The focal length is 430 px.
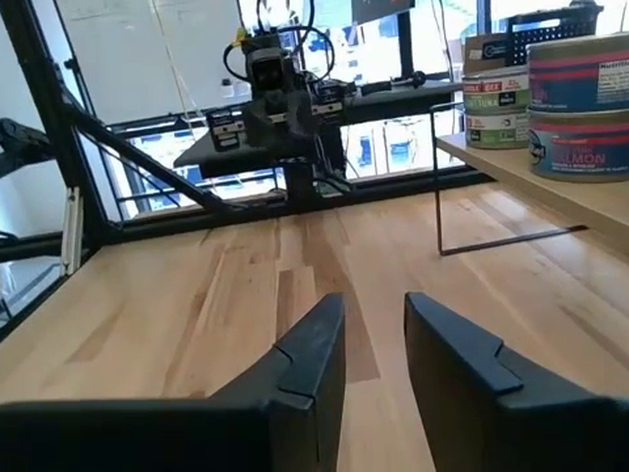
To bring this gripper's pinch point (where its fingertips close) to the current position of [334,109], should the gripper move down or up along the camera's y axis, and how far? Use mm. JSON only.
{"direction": "up", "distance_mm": 188}

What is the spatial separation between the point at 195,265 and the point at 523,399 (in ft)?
1.945

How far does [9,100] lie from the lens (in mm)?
2677

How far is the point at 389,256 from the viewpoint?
0.539m

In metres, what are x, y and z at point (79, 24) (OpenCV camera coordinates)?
(-1.423, -1.285, 2.655)

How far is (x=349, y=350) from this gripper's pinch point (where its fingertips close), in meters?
0.285

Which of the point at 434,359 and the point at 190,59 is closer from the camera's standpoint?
the point at 434,359

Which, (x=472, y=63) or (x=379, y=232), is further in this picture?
(x=379, y=232)

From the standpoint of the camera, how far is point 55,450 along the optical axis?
0.122 ft

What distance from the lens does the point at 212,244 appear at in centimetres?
68.2

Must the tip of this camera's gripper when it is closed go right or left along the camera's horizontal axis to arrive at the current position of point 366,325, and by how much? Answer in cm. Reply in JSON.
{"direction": "right", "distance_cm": 3.3}

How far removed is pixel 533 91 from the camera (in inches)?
10.62

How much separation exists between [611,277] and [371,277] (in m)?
0.249

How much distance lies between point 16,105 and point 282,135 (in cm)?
284.6

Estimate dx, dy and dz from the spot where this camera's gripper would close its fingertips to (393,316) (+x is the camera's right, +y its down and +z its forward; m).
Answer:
(0.062, 0.061, 0.310)

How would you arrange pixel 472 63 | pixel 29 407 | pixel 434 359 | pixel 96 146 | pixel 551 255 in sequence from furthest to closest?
pixel 96 146, pixel 551 255, pixel 472 63, pixel 434 359, pixel 29 407

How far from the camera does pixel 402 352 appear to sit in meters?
0.365

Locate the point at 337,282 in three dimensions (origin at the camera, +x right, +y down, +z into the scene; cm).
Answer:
(2.8, 5.5, 50.0)

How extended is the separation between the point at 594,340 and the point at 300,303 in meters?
0.280

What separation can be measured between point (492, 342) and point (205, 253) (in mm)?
609

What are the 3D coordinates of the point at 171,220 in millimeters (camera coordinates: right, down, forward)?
(-251, -27, 764)

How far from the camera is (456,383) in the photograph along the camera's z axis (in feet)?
0.228

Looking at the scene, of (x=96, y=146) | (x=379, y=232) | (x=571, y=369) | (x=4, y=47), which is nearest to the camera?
(x=571, y=369)

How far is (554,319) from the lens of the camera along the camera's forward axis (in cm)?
36.7

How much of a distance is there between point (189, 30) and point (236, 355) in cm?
276.1

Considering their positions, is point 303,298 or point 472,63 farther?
point 303,298

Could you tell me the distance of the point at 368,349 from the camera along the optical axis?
14.85 inches
